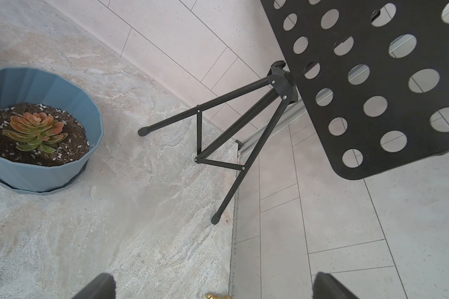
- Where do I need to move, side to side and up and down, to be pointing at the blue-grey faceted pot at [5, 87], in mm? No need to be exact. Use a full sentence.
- In the wrist camera view, aligning the jaws with the blue-grey faceted pot takes a move of 275mm to the left and 51mm up.
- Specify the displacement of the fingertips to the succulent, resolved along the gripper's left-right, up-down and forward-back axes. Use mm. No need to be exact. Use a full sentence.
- I can touch the succulent with my fingertips by moving 242mm to the left, 4mm up and 210mm forward.
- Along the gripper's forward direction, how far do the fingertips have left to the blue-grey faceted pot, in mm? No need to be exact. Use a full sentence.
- The approach-axis offset between the TCP and the blue-grey faceted pot is 223mm.
